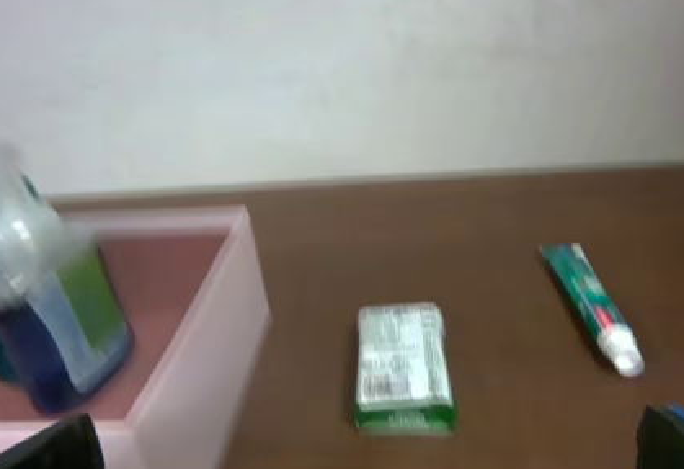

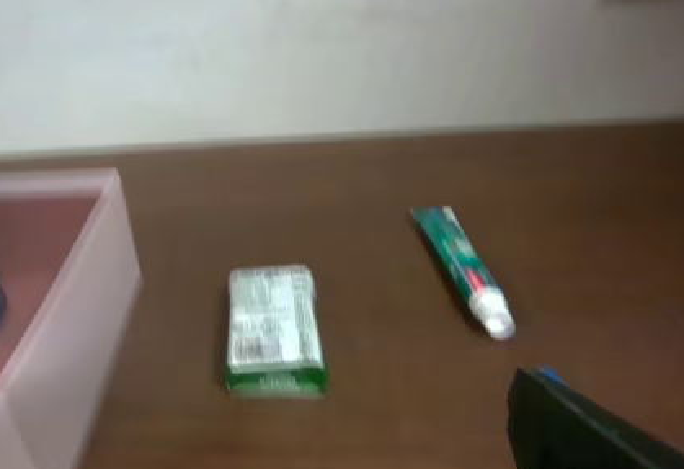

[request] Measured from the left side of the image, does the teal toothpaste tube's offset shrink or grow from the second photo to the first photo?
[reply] Grow.
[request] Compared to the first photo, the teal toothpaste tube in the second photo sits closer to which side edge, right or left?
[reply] Left.
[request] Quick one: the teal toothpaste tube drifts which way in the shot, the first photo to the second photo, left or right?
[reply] Left.
